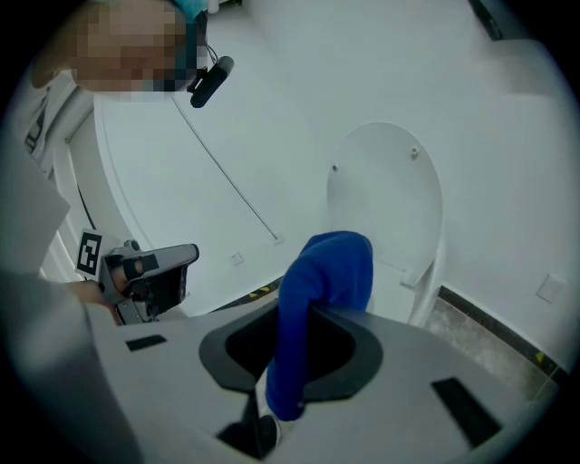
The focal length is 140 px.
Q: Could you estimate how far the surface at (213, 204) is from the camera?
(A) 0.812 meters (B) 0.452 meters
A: A
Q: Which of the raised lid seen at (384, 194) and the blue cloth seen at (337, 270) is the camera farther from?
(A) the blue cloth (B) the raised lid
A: B
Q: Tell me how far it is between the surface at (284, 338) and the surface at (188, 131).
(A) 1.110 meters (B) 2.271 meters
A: A
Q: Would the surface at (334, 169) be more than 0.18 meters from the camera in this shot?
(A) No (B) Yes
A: B
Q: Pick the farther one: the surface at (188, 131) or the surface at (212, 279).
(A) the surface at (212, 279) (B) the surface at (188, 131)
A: A
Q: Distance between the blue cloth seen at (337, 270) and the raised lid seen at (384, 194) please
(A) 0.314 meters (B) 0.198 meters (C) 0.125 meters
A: A
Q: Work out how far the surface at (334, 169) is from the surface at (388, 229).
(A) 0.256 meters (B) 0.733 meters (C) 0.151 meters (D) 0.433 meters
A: A
